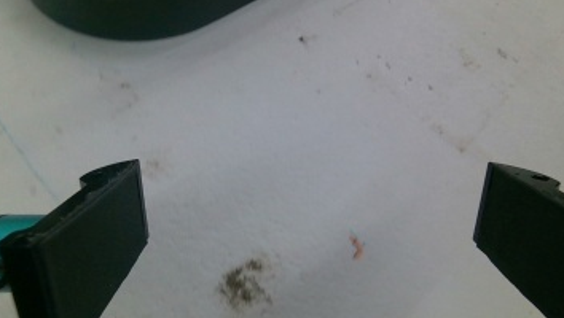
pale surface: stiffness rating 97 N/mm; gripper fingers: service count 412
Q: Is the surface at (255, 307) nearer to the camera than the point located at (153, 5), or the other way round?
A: The surface at (255, 307).
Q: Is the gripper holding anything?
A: No, nothing.
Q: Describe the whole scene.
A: A pale, off-white surface fills most of the view, marked with dark smudges, specks and a small orange-red mark. Two black gripper fingers reach in from the left and right edges, with a bit of teal behind the left one. Part of a dark rounded object shows at the top left.
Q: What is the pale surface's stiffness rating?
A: 97 N/mm
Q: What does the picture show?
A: Two open black gripper fingers over a stained, pale surface, with part of a dark rounded object at the top left.
